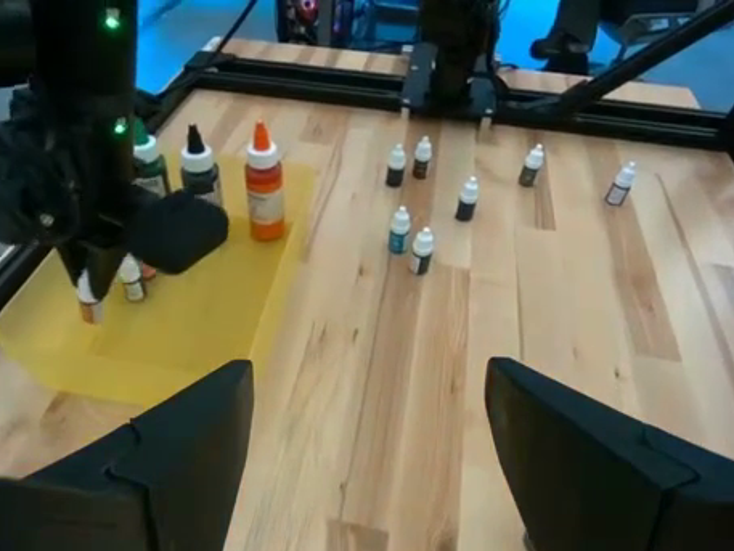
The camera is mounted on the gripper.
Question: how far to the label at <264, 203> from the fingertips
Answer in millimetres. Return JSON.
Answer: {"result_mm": 400}

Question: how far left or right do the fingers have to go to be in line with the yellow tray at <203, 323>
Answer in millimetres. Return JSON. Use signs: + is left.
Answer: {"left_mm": 117}

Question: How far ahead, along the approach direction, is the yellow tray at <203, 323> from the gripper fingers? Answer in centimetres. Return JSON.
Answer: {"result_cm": 31.7}

